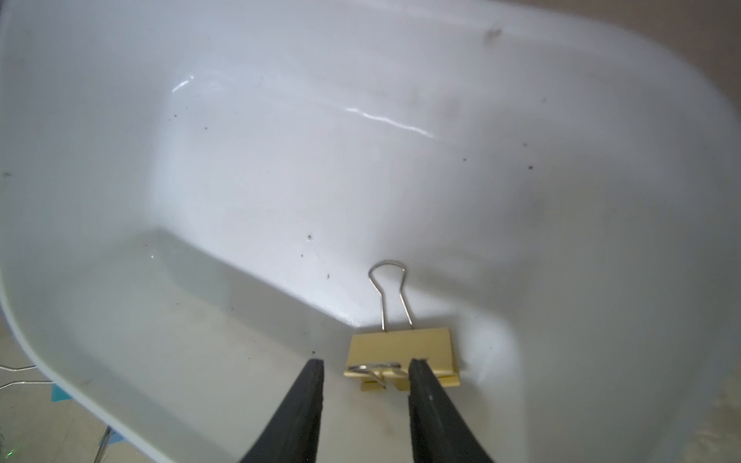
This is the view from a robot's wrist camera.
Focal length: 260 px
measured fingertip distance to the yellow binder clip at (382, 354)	1.3 inches.
